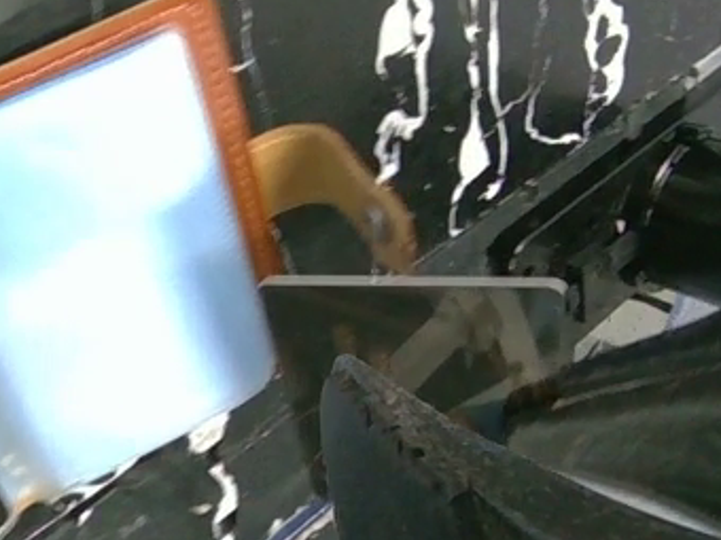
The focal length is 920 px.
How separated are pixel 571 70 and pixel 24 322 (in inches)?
8.82

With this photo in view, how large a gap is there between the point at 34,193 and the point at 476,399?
9.5cm

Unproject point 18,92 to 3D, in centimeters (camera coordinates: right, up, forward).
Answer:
(-6.4, 3.4, 16.3)

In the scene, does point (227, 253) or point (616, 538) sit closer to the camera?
point (616, 538)

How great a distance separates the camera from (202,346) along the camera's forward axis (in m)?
0.21

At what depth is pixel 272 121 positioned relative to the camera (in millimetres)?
237

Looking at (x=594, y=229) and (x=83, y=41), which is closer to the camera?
(x=83, y=41)

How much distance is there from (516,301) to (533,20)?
6.40 inches

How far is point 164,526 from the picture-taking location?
0.859ft

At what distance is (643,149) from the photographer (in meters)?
0.39

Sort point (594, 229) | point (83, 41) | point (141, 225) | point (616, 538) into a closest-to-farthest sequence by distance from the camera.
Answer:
point (616, 538), point (83, 41), point (141, 225), point (594, 229)

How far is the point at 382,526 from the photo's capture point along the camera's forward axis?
11.6 cm

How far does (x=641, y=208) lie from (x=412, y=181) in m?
0.13

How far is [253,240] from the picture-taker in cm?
20.7

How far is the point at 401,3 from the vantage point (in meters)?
0.26

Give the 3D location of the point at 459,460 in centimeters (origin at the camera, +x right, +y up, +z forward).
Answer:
(1.0, -2.0, 10.3)

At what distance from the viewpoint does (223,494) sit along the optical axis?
0.28 metres

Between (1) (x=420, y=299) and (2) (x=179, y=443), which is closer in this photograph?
(1) (x=420, y=299)

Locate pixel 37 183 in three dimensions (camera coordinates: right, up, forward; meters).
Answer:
(-0.063, 0.017, 0.172)

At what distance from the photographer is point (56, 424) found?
0.20m

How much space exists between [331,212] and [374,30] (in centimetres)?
5.1

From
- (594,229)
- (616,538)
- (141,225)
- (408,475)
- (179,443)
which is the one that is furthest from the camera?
(594,229)
